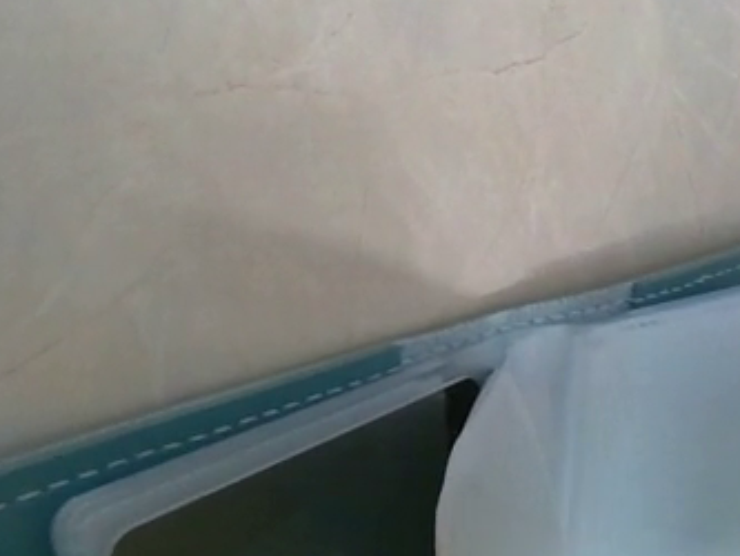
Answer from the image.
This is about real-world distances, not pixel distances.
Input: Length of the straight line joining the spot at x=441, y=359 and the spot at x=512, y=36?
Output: 4.4 cm
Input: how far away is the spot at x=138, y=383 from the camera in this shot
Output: 9.7 cm
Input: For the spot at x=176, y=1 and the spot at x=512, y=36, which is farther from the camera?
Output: The spot at x=512, y=36
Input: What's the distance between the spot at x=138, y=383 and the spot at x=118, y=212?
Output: 1.9 cm
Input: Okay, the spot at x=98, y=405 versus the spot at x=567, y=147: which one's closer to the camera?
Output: The spot at x=98, y=405
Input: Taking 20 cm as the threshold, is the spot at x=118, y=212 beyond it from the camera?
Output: No
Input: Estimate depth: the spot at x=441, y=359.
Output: 11.8 cm
